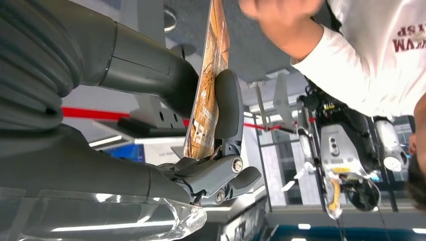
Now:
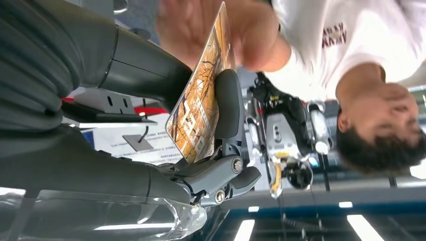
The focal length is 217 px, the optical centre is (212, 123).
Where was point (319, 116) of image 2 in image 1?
[388, 126]
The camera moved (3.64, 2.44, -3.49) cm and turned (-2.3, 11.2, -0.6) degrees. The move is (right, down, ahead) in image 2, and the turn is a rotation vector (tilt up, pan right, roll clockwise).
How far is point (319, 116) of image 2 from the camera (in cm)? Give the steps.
Same point in image 1: (388, 126)
Lens distortion: small
With the camera's turn undone = (388, 126) rotated by (2.3, -11.2, 0.6) degrees = (327, 119)
Shift in x = 327 - 319 = 8 px, too small to triangulate
Estimated depth ≈ 147.6 cm
